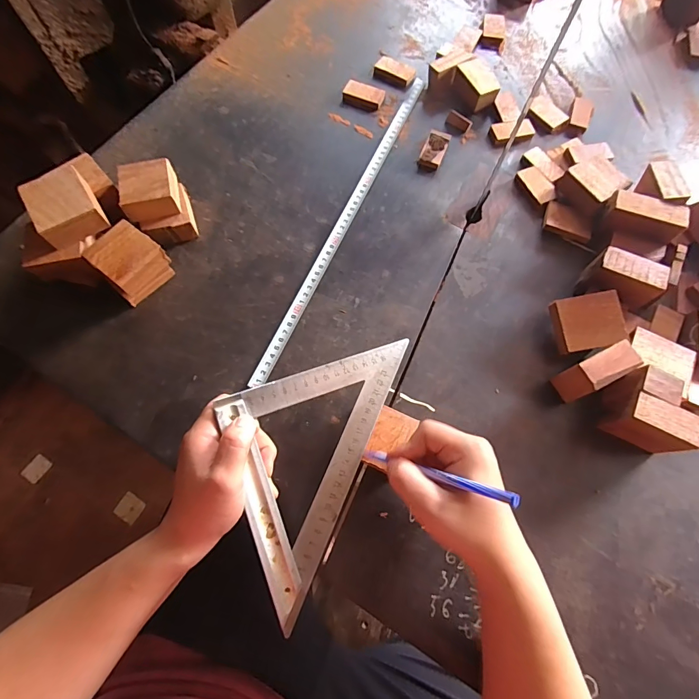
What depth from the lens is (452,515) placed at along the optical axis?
0.268m

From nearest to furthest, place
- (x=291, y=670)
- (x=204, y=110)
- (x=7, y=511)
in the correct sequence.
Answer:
1. (x=291, y=670)
2. (x=204, y=110)
3. (x=7, y=511)

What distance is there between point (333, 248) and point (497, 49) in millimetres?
434

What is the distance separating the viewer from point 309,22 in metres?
0.591

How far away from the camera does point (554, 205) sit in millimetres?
474

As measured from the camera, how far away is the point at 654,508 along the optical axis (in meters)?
0.367

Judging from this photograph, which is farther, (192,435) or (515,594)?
(192,435)

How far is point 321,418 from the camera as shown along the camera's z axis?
389 mm

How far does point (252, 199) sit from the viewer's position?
1.576ft

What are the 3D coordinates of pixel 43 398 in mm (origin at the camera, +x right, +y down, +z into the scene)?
(-960, 153, 1207)

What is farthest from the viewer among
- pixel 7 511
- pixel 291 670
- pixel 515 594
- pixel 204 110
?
pixel 7 511

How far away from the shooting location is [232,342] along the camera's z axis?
0.415m

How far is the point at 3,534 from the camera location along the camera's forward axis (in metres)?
1.118

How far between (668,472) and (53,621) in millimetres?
550

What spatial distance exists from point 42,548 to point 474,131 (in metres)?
1.509

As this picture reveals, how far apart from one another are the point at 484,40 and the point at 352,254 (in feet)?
1.427

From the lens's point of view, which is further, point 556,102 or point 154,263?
point 556,102

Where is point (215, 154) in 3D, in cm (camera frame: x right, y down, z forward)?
(-17.5, -25.5, 50.3)

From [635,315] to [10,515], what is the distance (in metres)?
1.579

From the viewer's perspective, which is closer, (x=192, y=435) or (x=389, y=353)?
(x=192, y=435)

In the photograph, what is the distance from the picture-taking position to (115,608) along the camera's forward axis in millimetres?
288

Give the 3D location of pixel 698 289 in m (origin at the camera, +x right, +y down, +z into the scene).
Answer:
(0.390, -0.068, 0.431)

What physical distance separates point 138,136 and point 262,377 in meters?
0.380
